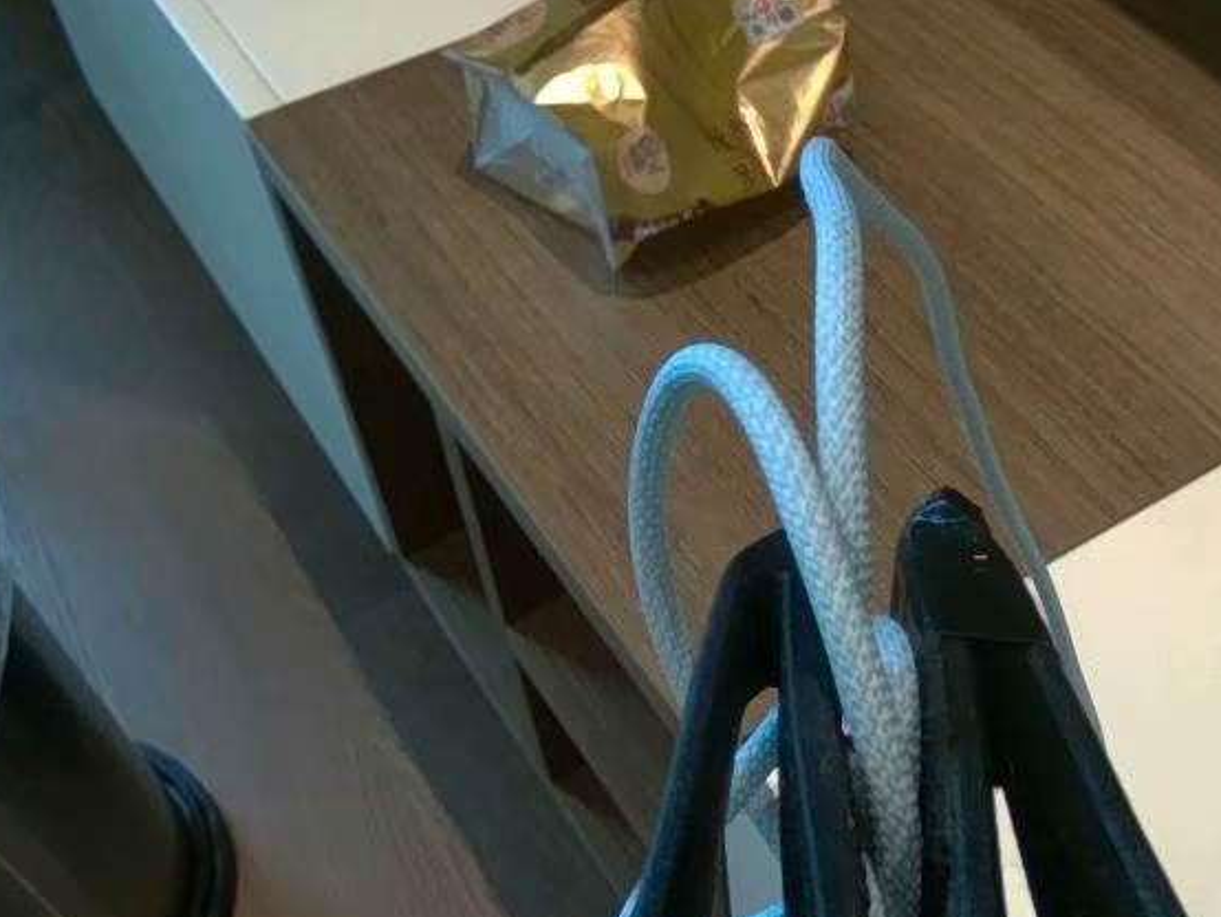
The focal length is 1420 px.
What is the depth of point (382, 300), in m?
0.54
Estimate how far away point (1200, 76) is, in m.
0.61
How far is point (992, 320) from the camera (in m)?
0.53
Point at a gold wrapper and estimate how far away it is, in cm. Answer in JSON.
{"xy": [653, 82], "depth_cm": 51.5}
